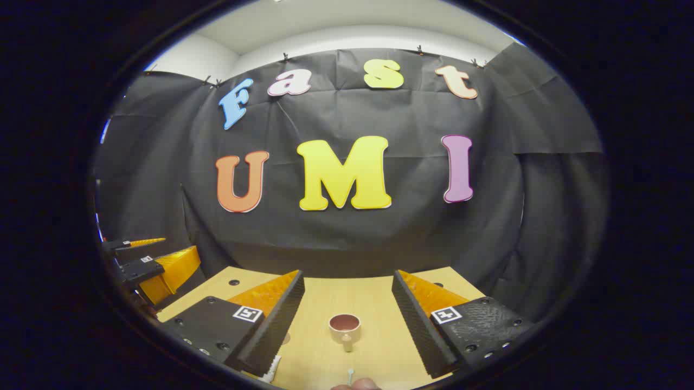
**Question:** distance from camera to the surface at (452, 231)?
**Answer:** About 0.636 m.

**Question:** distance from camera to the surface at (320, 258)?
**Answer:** About 0.702 m.

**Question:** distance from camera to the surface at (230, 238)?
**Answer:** About 0.736 m.

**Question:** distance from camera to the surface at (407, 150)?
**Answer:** About 0.607 m.

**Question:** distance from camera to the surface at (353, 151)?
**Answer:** About 0.632 m.

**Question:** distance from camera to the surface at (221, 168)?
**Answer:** About 0.709 m.

